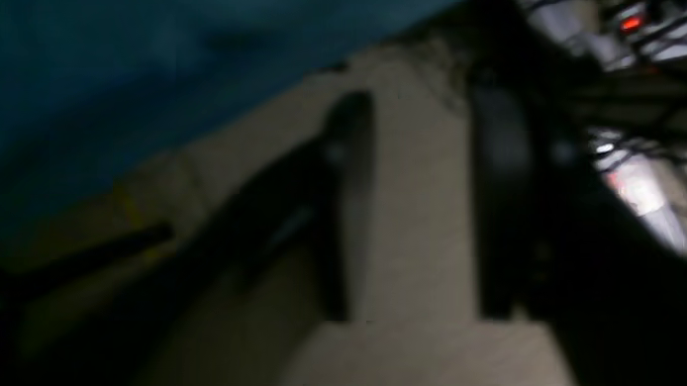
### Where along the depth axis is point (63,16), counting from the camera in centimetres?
approx. 14.0 cm

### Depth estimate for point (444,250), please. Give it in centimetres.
approx. 90.0 cm

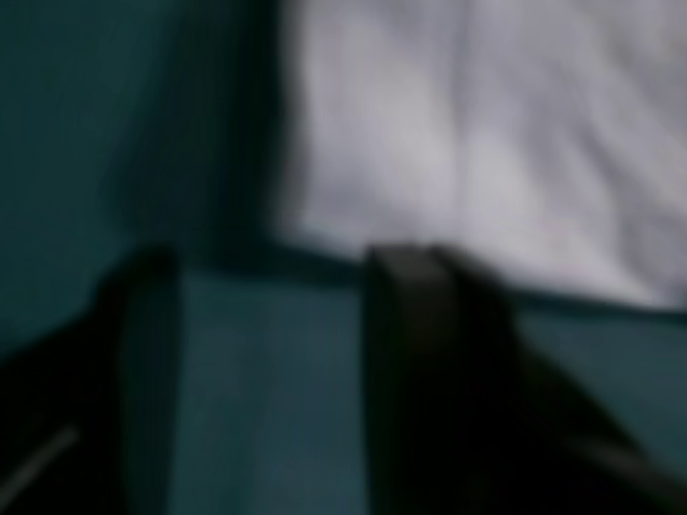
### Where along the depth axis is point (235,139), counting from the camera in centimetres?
approx. 14.2 cm

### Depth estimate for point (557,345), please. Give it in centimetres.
approx. 16.6 cm

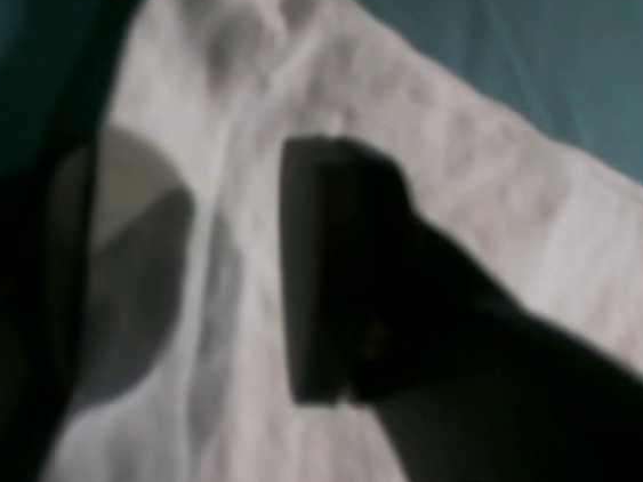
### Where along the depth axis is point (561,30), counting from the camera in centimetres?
approx. 23.8 cm

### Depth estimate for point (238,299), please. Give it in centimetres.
approx. 12.5 cm

